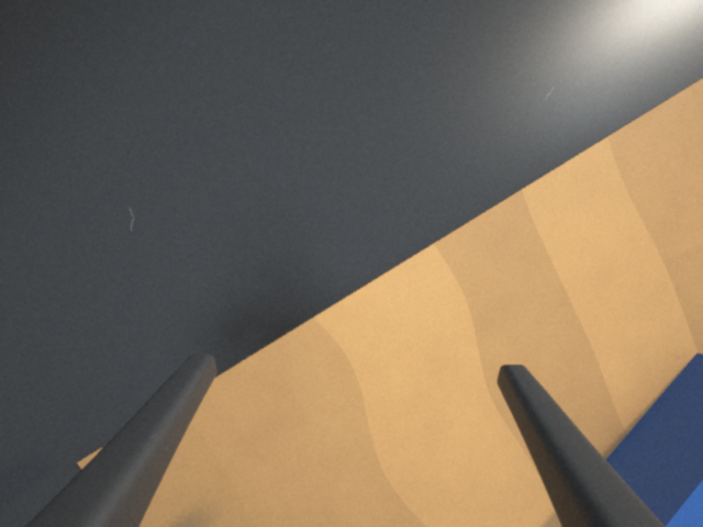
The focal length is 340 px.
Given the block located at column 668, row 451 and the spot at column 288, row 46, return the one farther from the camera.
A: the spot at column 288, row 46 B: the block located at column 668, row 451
B
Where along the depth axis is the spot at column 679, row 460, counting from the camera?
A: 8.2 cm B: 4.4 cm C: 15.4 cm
C
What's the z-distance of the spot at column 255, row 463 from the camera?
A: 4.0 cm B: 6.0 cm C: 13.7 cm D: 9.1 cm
C
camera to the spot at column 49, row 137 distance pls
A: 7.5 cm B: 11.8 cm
B
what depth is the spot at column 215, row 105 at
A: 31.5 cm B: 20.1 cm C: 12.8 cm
C
